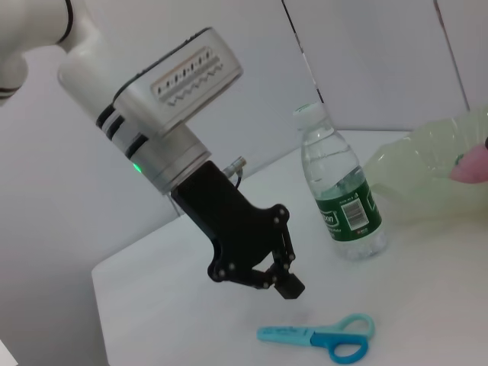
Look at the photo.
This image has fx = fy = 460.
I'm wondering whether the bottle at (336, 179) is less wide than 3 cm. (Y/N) N
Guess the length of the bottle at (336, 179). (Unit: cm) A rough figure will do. 18 cm
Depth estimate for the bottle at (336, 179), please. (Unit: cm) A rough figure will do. 48 cm
